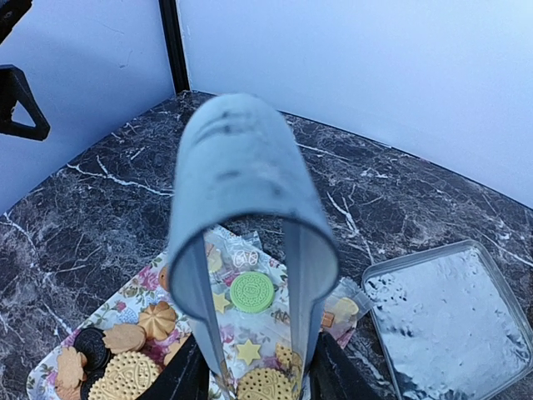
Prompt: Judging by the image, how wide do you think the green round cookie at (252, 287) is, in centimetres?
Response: Approximately 4.3 centimeters.

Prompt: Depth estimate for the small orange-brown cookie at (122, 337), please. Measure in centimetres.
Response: The small orange-brown cookie at (122, 337) sits about 22.4 centimeters away.

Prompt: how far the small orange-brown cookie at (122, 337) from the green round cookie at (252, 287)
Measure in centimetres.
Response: My estimate is 13.7 centimeters.

